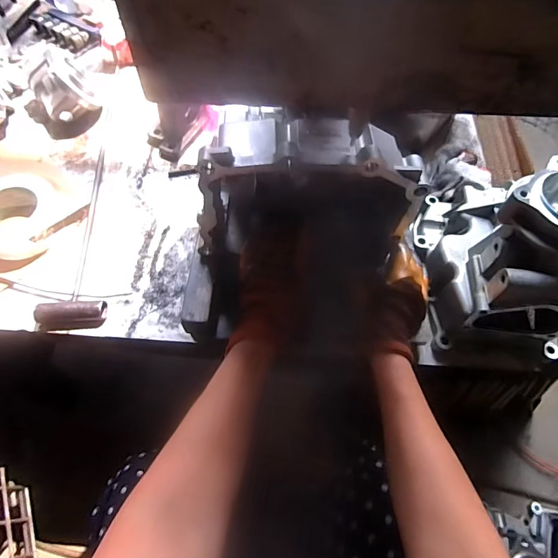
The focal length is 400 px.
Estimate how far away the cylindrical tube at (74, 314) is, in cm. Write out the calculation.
Endpoints: (33, 318), (107, 312)
True span ≈ 9.4 cm
Span in pixels = √((107 - 33)² + (318 - 312)²) = 74 px
Depth = focal length · true span / span in pixels = 400 · 9.4 / 74 = 50.8 cm
